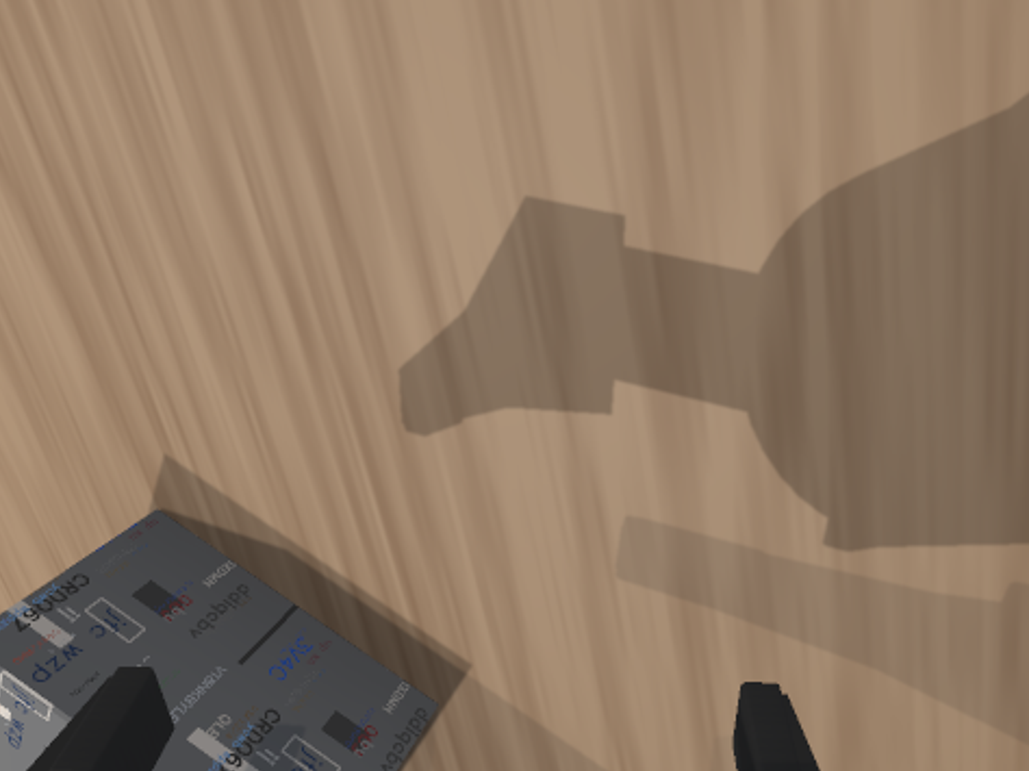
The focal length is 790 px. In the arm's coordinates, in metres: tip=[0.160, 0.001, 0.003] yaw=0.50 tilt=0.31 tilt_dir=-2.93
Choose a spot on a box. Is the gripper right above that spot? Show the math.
Box: at (237, 706)
Going straight down, the gripper lands at: (560, 522)
Error right in the image ≈ -0.073 m
Error up in the image ≈ -0.048 m
Image right, in the arm's axes = (cos(yaw), sin(yaw)) = (cos(0.50), sin(0.50)) = (0.878, 0.479)
Image up, in the arm's axes = (-sin(yaw), cos(yaw)) = (-0.479, 0.878)
Move = error right × image right + error up × image up = -0.073 × (0.878, 0.479) + (-0.048) × (-0.479, 0.878) = (-0.041, -0.077) m
New position = tip + move = (0.160, 0.001) + (-0.041, -0.077) = (0.119, -0.076) m
Distance to move = √((-0.041)² + (-0.077)²) = 0.087 m
Lined up (within 0.02 m)? 0.087 ≥ 0.02, so no
